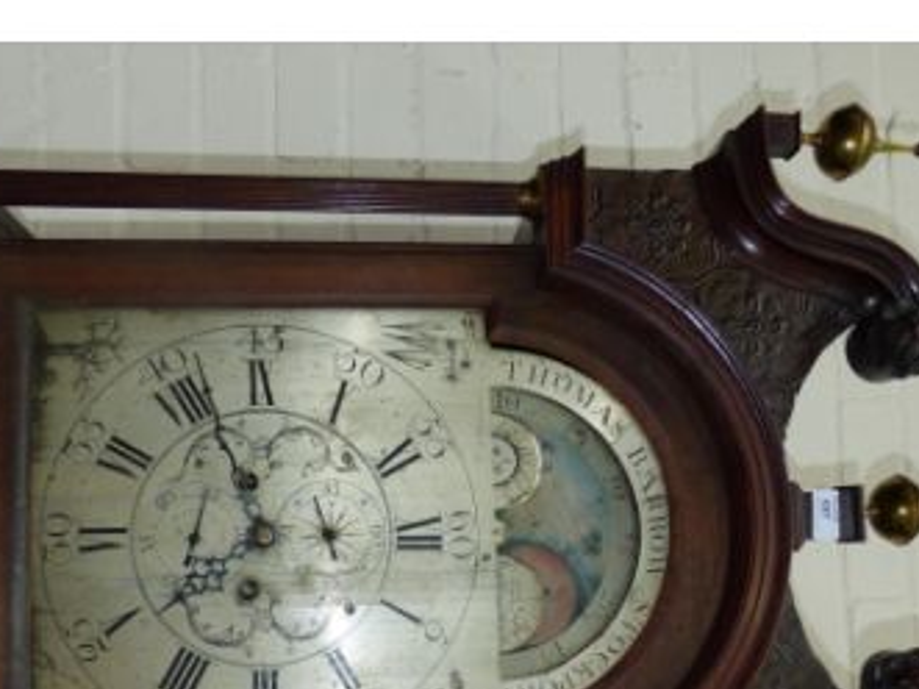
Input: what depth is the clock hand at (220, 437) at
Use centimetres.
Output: Approximately 114.2 cm.
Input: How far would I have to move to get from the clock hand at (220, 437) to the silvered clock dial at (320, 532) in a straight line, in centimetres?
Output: Approximately 9.9 cm.
